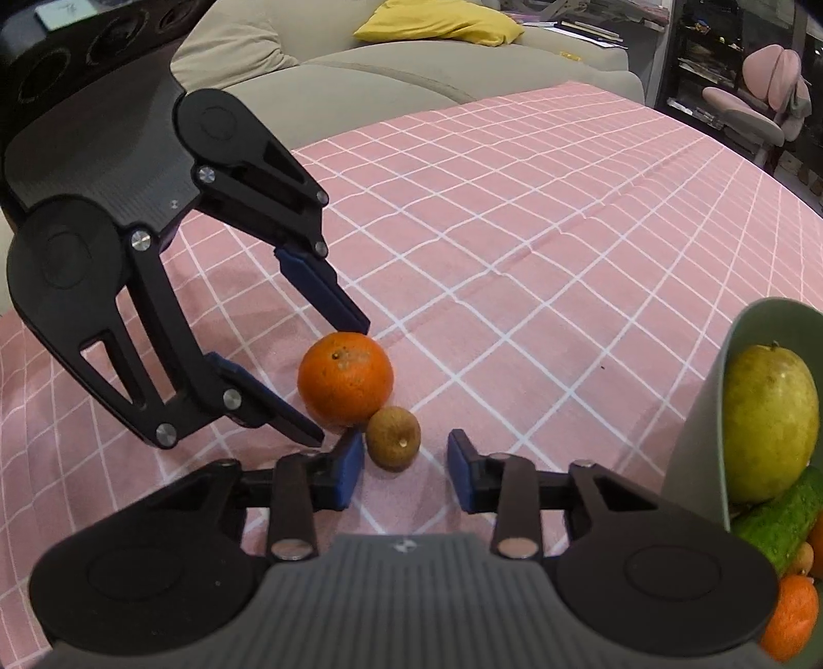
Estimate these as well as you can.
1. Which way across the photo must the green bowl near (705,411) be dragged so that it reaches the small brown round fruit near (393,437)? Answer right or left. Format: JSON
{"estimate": "left"}
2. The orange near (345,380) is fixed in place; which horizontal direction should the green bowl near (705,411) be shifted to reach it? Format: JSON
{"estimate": "left"}
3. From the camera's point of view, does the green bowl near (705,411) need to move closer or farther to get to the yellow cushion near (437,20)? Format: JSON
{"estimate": "farther"}
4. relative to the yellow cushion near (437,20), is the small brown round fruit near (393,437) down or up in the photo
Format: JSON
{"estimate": "down"}
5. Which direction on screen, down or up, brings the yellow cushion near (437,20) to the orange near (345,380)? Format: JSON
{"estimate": "down"}
